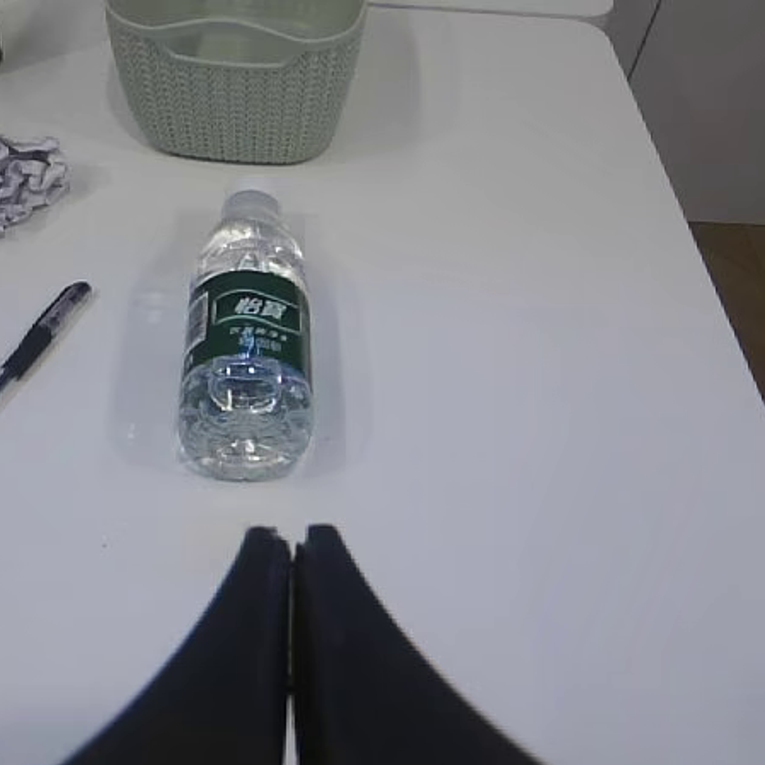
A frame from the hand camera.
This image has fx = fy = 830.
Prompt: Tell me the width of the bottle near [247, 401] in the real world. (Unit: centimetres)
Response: roughly 5.6 centimeters

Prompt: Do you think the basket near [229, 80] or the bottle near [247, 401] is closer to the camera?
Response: the bottle

